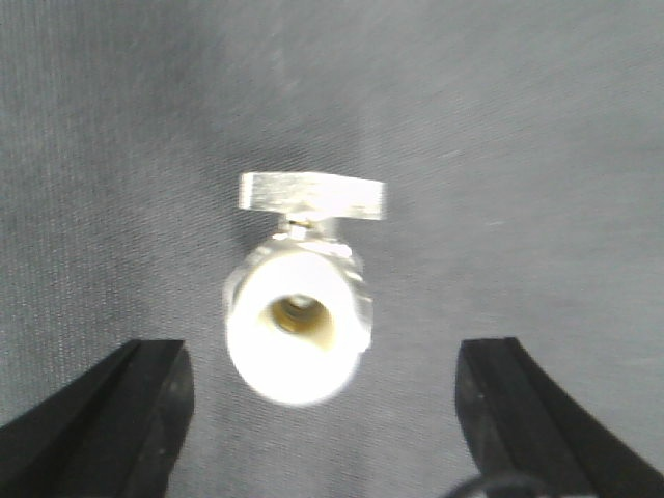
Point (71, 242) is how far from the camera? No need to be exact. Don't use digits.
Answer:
two hundred twenty-seven millimetres
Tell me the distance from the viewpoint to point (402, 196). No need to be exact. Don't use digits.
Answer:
two hundred twenty-three millimetres
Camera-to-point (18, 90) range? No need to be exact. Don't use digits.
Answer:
two hundred eighteen millimetres
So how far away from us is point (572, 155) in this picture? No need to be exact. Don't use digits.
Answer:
two hundred twenty millimetres
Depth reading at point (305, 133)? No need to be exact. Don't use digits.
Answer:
two hundred twenty millimetres
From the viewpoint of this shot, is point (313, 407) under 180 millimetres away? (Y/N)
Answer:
N
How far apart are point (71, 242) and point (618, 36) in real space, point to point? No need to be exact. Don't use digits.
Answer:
two hundred forty-eight millimetres
